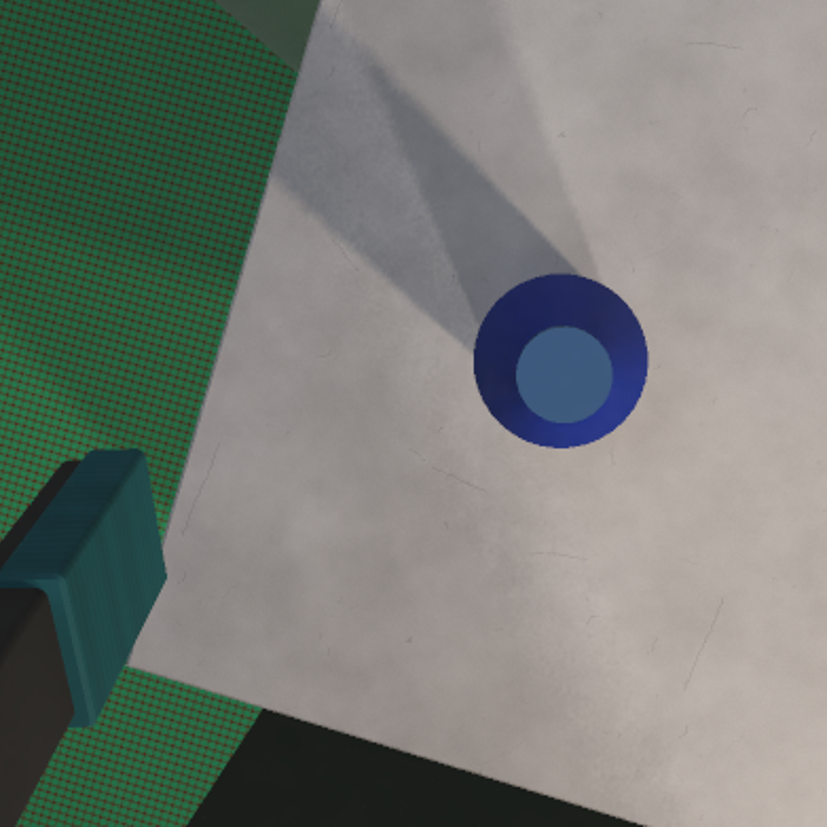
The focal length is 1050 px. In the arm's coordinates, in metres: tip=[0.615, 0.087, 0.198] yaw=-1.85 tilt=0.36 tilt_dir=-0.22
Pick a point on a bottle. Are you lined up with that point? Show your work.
Bottle: at (561, 360)
Going straight down, the gripper lands at: (529, 384)
Gap right in the image ≈ 0.010 m
Gap up in the image ≈ 0.007 m
Image right, in the arm's axes = (cos(yaw), sin(yaw)) = (cos(-1.85), sin(-1.85)) = (-0.276, -0.961)
Image up, in the arm's axes = (-sin(yaw), cos(yaw)) = (0.961, -0.276)
Move = gap right × image right + gap up × image up = 0.010 × (-0.276, -0.961) + 0.007 × (0.961, -0.276) = (0.004, -0.012) m
Target = tip + move = (0.615, 0.087) + (0.004, -0.012) = (0.619, 0.075) m
Length of the move = √(0.004² + (-0.012)²) = 0.013 m
Lined up (within 0.02 m)? 0.013 < 0.02, so yes
